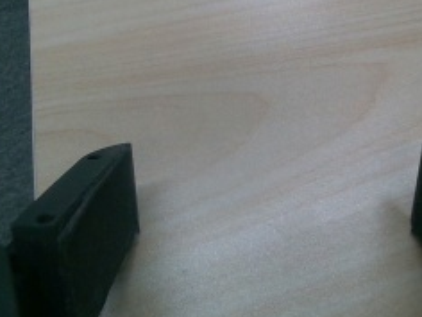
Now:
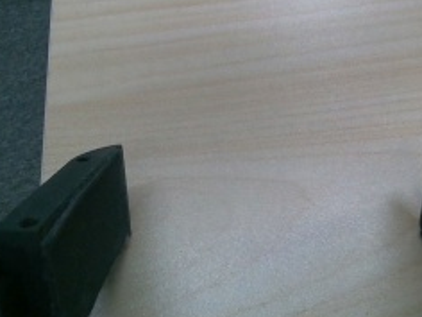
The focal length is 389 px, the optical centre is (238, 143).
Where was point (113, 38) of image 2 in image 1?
out of view
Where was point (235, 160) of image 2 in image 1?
[201, 81]
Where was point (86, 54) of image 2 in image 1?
[62, 7]
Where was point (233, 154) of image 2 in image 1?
[199, 77]
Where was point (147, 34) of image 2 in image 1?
out of view
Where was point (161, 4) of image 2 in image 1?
out of view
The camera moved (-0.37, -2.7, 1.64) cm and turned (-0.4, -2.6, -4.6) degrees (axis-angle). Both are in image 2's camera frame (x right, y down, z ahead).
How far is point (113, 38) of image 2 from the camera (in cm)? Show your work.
In image 1: out of view, so can't triangulate
Depth ≈ 13.5 cm
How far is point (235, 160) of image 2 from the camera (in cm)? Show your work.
In image 1: (201, 81)
Lens distortion: small
Corrected for the turn = (201, 81) rotated by (0.4, 2.6, 4.6) degrees = (224, 76)
Disparity in y = 76 − 160 = -84 px
Pixels from centre = 76 − 143 = -67 px
Depth = (focal length × move down − pixels from centre × move ahead) ÷ disparity = (389 × (-2.7) − (-67) × 1.64) ÷ (-84) = (-1050.3 − (-109.88)) ÷ (-84) = -940.42 ÷ (-84) = 11.2 cm
